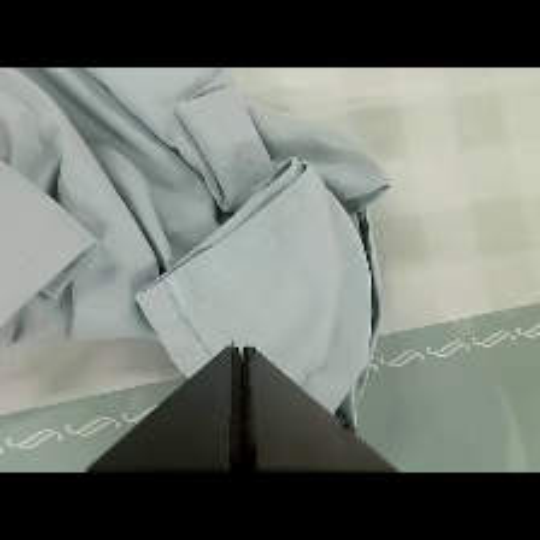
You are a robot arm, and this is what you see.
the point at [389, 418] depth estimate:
39.2 centimeters.
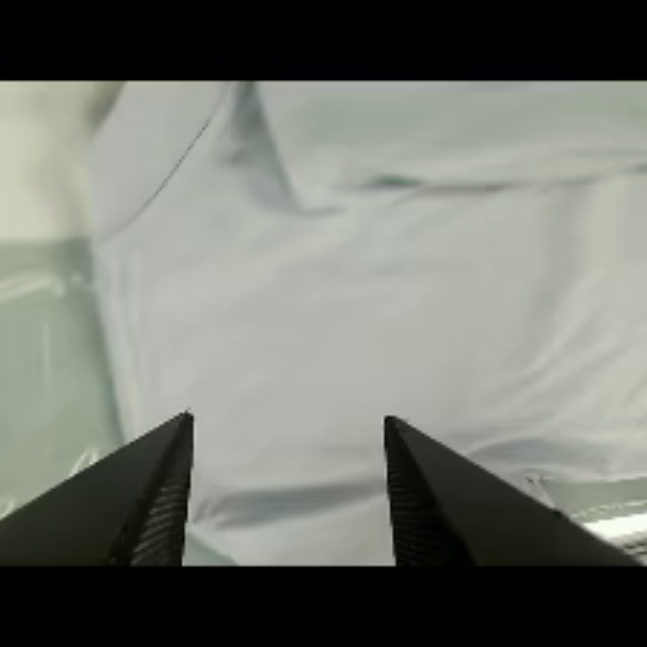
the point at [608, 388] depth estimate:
39.3 centimeters.
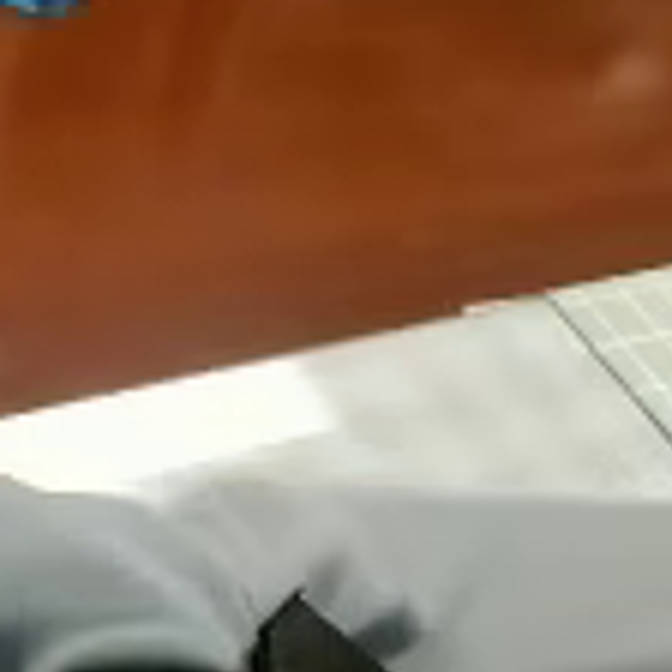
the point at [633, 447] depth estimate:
103.8 centimeters.
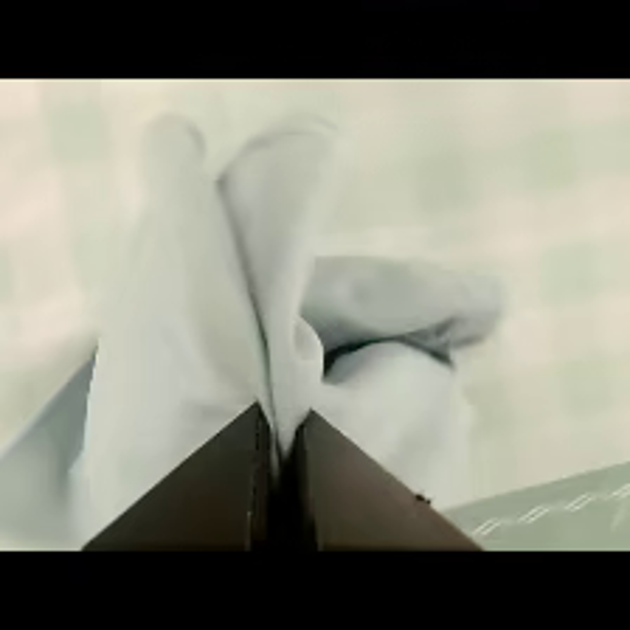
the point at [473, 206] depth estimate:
46.7 centimeters.
